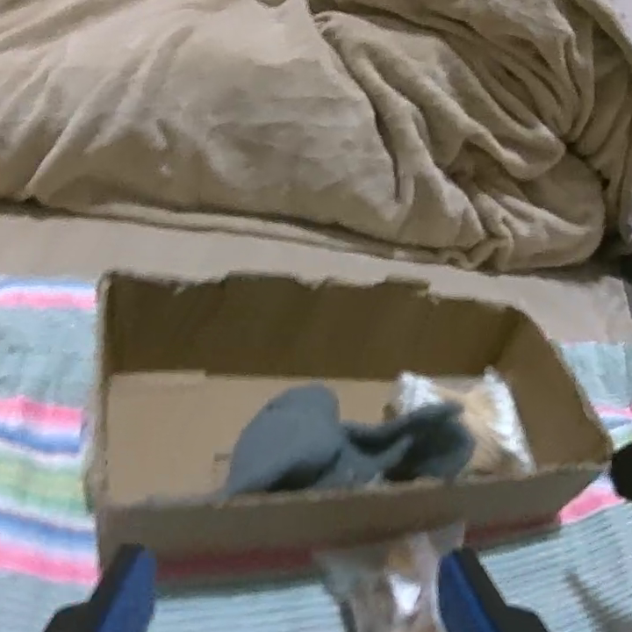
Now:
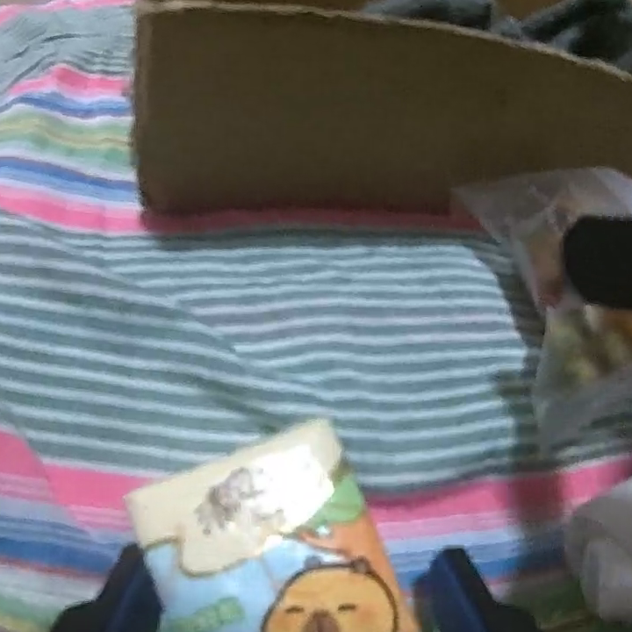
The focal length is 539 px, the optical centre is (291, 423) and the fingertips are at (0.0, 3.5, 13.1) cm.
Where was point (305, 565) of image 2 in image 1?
out of view
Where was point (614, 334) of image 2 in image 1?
out of view
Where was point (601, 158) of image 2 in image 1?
[426, 521]
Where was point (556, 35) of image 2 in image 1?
[393, 443]
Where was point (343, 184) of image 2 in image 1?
[238, 555]
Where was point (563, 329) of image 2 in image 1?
out of view
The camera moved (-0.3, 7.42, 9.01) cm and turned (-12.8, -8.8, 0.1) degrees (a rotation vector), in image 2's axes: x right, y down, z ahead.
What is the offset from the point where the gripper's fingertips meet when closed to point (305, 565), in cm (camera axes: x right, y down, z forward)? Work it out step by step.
Match in image 1: out of view, so can't triangulate
Estimated depth ≈ 9.7 cm
Right of the camera = (x - centre x) · depth / focal length = (305 - 291) · 9.7 / 539 = 0.3 cm
Down from the camera = (y - centre y) · depth / focal length = (565 - 423) · 9.7 / 539 = 2.6 cm
From the fingertips = (right, down, depth) - fingertips = (0.3, 2.6, 9.7) - (0.0, 3.5, 13.1) = (0.3, -0.9, -3.4) cm
Would closing now pinch that exact spot? maybe
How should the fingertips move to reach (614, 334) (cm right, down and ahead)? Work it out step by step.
Match in image 1: out of view, so can't triangulate
Estimated depth ≈ 11.5 cm
Right of the camera ≈ 8.0 cm
Down from the camera ≈ -2.2 cm
From the fingertips = (right, down, depth) - fingertips = (8.0, -2.2, 11.5) - (0.0, 3.5, 13.1) = (8.0, -5.7, -1.6) cm
Would closing now pinch that exact spot? no
